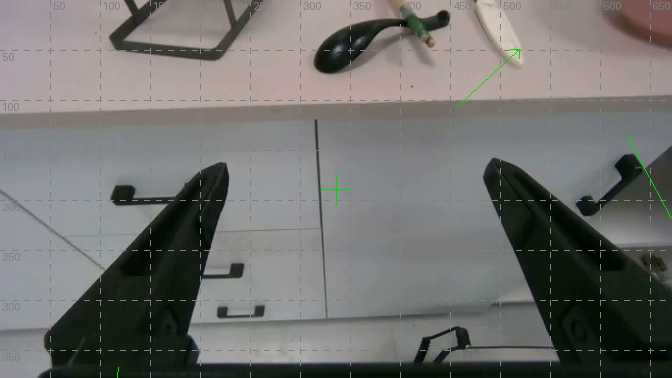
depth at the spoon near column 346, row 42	294 millimeters
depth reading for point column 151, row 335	71 millimeters
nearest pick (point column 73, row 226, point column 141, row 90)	point column 141, row 90
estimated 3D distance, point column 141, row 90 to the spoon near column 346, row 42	182 millimeters
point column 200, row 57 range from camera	313 millimeters
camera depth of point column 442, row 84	285 millimeters
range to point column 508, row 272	625 millimeters
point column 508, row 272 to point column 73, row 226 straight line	707 millimeters
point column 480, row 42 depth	328 millimeters
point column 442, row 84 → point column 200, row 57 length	219 millimeters
